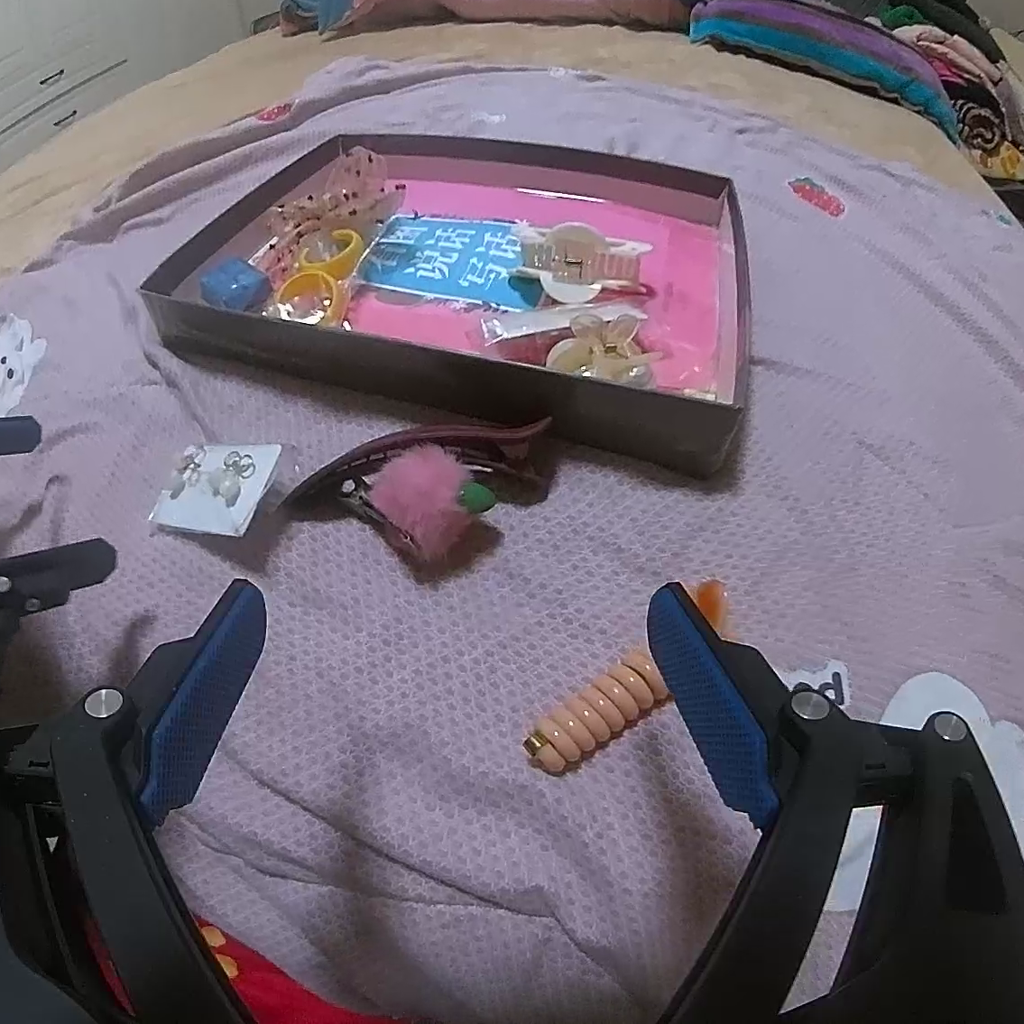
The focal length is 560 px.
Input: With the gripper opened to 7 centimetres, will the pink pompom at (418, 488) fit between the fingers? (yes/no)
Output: Yes.
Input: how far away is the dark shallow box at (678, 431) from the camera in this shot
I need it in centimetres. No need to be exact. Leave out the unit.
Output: 20
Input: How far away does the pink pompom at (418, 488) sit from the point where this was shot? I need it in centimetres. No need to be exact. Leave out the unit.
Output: 19
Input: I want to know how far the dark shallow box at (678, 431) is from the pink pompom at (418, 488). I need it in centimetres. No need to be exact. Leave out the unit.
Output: 10
